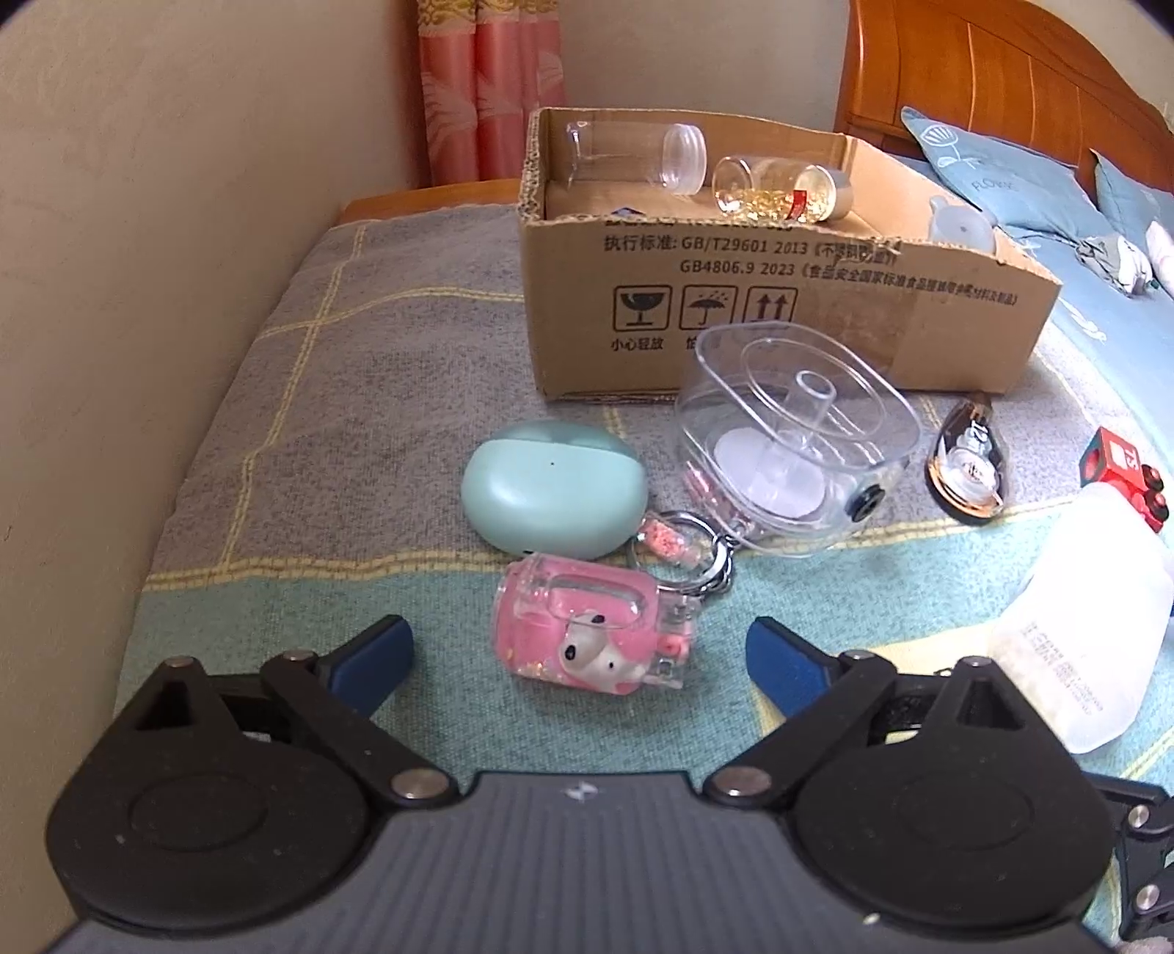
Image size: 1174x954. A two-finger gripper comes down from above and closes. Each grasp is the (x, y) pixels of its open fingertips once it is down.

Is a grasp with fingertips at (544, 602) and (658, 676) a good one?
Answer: No

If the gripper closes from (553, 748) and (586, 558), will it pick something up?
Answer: Yes

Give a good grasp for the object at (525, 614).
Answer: [[485, 570], [728, 708]]

